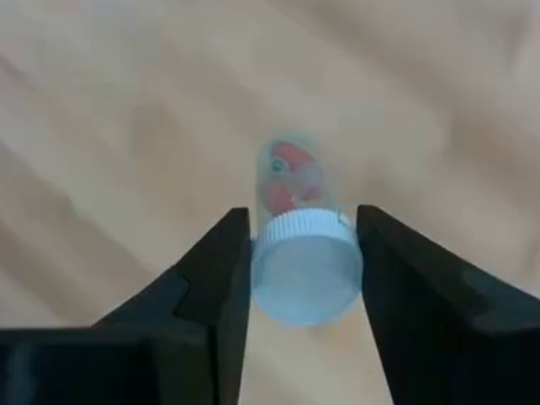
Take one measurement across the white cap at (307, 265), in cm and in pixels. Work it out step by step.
Actual size ≈ 2.5 cm
Edges: (307, 208), (307, 325)
Apparent size = 325 - 208 = 117 px
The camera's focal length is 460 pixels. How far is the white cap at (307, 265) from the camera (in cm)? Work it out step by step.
Distance = focal length * actual size / apparent size = 460 * 2.5 / 117 = 9.8 cm
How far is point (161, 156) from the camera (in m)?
0.284
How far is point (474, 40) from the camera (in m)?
0.234
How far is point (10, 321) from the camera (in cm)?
32.4
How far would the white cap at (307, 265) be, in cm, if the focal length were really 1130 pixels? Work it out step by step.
Distance = focal length * actual size / apparent size = 1130 * 2.5 / 117 = 24.1 cm
